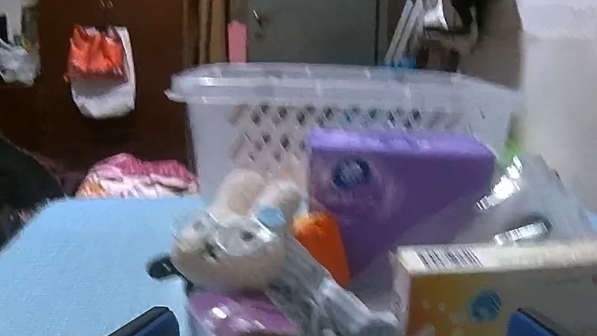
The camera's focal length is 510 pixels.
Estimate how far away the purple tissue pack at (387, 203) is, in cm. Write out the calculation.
Physical size ≈ 9.6 cm
Opposite edges: (316, 202), (472, 206)
Size in pixels = sqrt((472 - 316)^2 + (206 - 202)^2) = 156 px
Depth = focal length * physical size / size in pixels = 510 * 9.6 / 156 = 31.4 cm
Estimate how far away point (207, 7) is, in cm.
263.1
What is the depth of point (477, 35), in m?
1.59
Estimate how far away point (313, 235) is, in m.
0.28
